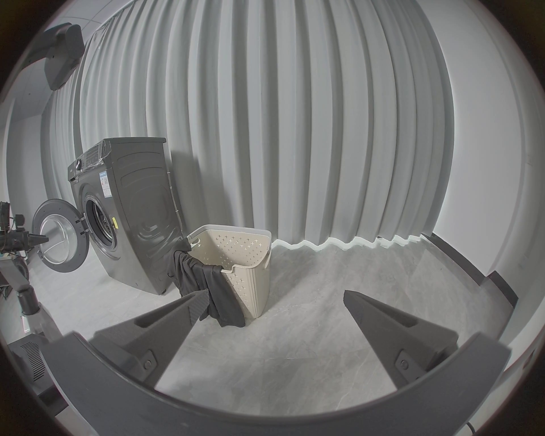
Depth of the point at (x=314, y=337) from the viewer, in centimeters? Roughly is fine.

51

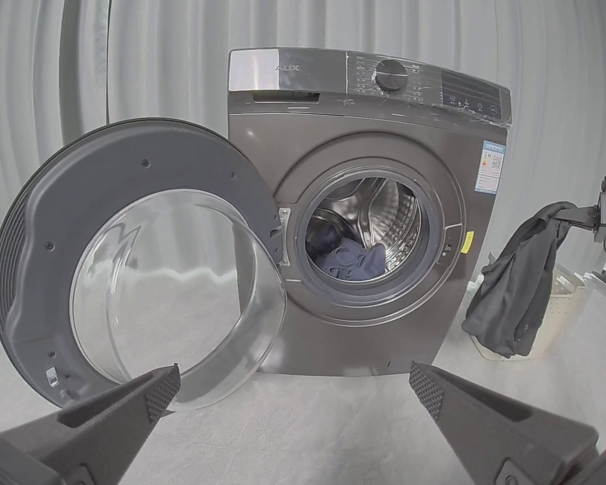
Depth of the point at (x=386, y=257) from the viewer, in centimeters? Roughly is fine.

71

